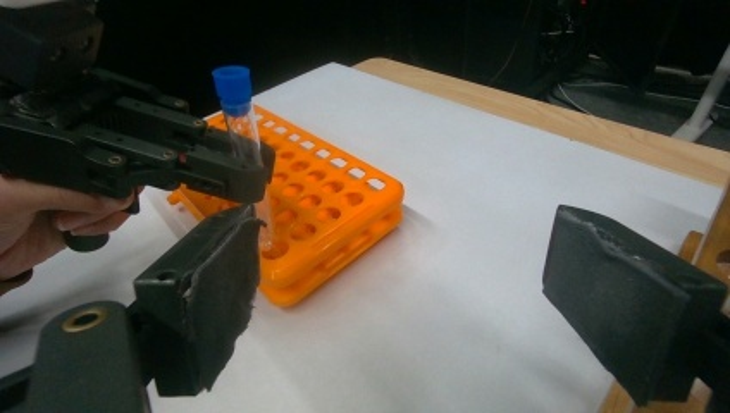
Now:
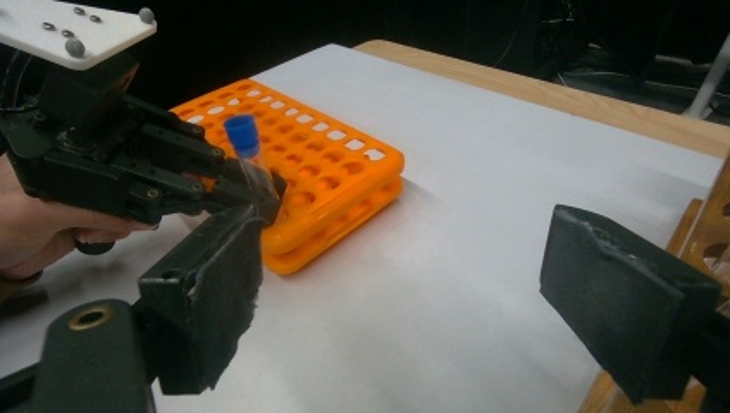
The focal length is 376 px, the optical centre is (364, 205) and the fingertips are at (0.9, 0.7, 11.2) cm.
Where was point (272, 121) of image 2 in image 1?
[275, 147]
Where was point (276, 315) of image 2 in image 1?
[276, 346]
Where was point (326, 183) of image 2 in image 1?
[327, 213]
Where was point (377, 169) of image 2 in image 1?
[378, 199]
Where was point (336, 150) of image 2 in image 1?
[337, 179]
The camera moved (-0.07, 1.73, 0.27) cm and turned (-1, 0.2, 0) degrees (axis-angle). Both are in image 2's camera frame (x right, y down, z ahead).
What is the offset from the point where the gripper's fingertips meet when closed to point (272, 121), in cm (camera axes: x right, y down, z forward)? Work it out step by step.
Match in image 1: (275, 147)
Lens distortion: small
Without the rotation = (275, 147) rotated by (1, -0.2, 0) degrees = (273, 140)
Parallax in y = 140 - 121 = 19 px
Pixels from centre = 140 - 205 = -65 px
Depth = (focal length · move down - pixels from centre · move ahead) / parallax = (376 · 1.73 - (-65) · 0.27) / 19 = (650.48 - (-17.55)) / 19 = 668.03 / 19 = 35.2 cm
Right of the camera = (x - centre x) · depth / focal length = (272 - 364) · 35.2 / 376 = -8.6 cm
Down from the camera = (y - centre y) · depth / focal length = (121 - 205) · 35.2 / 376 = -7.9 cm
Offset = (right, down, depth) - fingertips = (-8.6, -7.9, 35.2) - (0.9, 0.7, 11.2) = (-9.5, -8.6, 24.0) cm
Would the fingertips close on that exact spot? no
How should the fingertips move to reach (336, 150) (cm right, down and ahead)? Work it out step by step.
Match in image 1: (337, 179)
Lens distortion: small
Without the rotation = (337, 179) rotated by (1, -0.2, 0) degrees = (336, 172)
Parallax in y = 172 - 150 = 22 px
Pixels from centre = 172 - 205 = -33 px
Depth = (focal length · move down - pixels from centre · move ahead) / parallax = (376 · 1.73 - (-33) · 0.27) / 22 = (650.48 - (-8.91)) / 22 = 659.39 / 22 = 30.0 cm
Right of the camera = (x - centre x) · depth / focal length = (336 - 364) · 30.0 / 376 = -2.2 cm
Down from the camera = (y - centre y) · depth / focal length = (150 - 205) · 30.0 / 376 = -4.4 cm
Offset = (right, down, depth) - fingertips = (-2.2, -4.4, 30.0) - (0.9, 0.7, 11.2) = (-3.1, -5.1, 18.8) cm
Would the fingertips close on that exact spot? no
